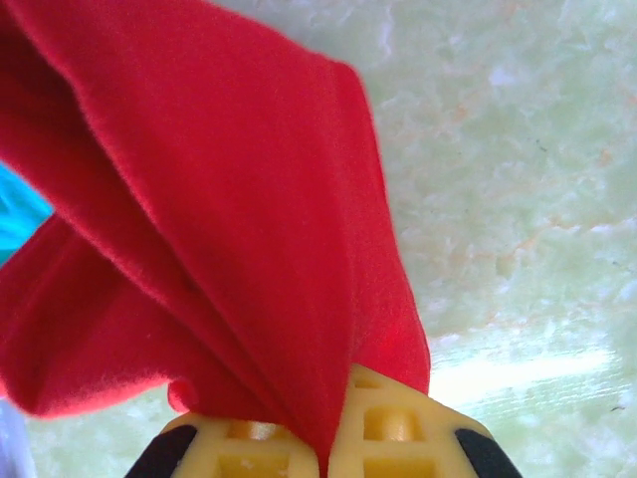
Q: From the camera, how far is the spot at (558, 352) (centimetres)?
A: Somewhere near 32.4 cm.
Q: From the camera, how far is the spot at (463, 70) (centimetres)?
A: Somewhere near 31.8 cm.
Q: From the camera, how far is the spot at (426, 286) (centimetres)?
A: Somewhere near 32.8 cm.
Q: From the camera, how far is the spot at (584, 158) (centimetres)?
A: Somewhere near 31.5 cm.
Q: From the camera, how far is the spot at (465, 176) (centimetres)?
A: Somewhere near 32.2 cm.
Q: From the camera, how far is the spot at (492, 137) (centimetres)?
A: Somewhere near 31.9 cm.
